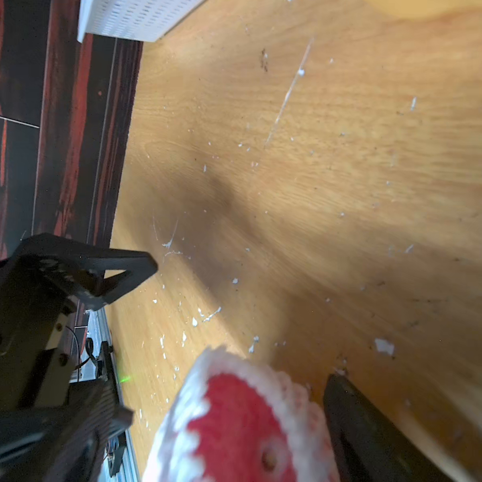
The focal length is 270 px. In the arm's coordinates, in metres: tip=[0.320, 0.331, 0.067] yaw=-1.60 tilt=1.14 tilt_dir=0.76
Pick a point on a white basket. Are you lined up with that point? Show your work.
White basket: at (142, 21)
Spot straight below the gripper: (215, 392)
Offset right in the picture ≈ -0.178 m
Offset up in the picture ≈ 0.340 m
Picture right, in the arm's axes = (cos(yaw), sin(yaw)) = (cos(-1.60), sin(-1.60)) = (-0.029, -1.000)
Picture up, in the arm's axes = (-sin(yaw), cos(yaw)) = (1.000, -0.029)
Move = offset right * picture right + offset up * picture up = -0.178 * (-0.029, -1.000) + 0.340 * (1.000, -0.029) = (0.345, 0.168) m
Target = tip + move = (0.320, 0.331) + (0.345, 0.168) = (0.665, 0.499) m
Distance to move = sqrt(0.345^2 + 0.168^2) = 0.384 m
Lined up (within 0.02 m)? 0.384 >= 0.02, so no
